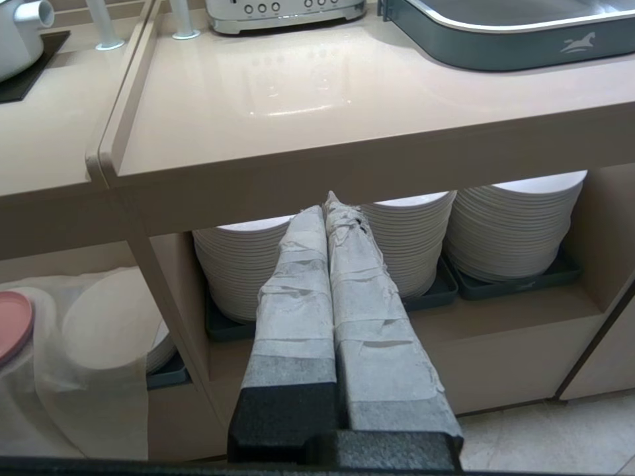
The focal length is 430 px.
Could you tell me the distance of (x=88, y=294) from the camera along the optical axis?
0.862 m

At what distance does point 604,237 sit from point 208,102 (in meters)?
0.782

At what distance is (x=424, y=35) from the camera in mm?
666

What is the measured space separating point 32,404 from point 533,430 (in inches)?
45.90

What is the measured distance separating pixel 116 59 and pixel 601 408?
1.422 meters

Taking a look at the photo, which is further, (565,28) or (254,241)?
(254,241)

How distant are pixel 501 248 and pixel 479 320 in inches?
6.16

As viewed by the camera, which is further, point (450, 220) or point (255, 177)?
point (450, 220)

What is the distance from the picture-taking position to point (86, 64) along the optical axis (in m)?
0.727

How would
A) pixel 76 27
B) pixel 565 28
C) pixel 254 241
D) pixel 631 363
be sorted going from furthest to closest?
pixel 631 363 → pixel 76 27 → pixel 254 241 → pixel 565 28

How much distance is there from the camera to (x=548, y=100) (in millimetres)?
536

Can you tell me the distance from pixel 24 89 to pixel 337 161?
54.6cm

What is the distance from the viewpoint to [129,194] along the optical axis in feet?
1.574

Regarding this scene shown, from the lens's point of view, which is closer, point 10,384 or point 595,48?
point 595,48

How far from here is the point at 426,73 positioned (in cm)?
61.7

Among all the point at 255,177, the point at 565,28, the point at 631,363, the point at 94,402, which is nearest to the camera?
the point at 255,177

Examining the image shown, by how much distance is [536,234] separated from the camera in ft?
2.733

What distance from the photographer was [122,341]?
0.783m

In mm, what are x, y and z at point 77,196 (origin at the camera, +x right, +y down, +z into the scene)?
(-278, -49, 468)

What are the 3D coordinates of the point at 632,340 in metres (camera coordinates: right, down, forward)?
(0.704, 0.230, 0.984)

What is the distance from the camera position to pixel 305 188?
1.700 ft

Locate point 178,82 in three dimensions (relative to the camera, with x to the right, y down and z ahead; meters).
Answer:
(-0.217, -0.241, 0.642)

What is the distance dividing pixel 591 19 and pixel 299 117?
1.348 feet
